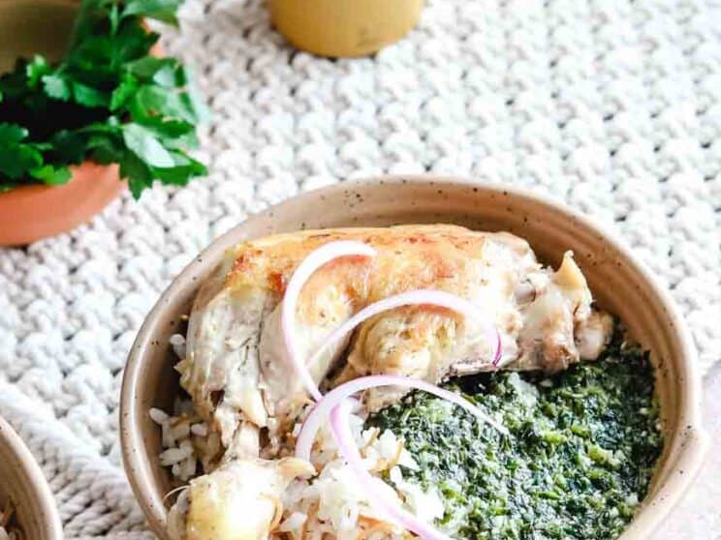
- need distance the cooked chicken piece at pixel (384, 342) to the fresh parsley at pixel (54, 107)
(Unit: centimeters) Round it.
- About 17 centimeters
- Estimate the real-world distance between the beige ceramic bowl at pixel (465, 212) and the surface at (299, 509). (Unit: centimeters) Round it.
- About 12 centimeters
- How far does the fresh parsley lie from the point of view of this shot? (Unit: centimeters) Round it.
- About 87 centimeters
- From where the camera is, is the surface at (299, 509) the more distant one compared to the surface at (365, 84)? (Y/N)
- N
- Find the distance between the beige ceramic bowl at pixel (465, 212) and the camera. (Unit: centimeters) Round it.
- About 80 centimeters
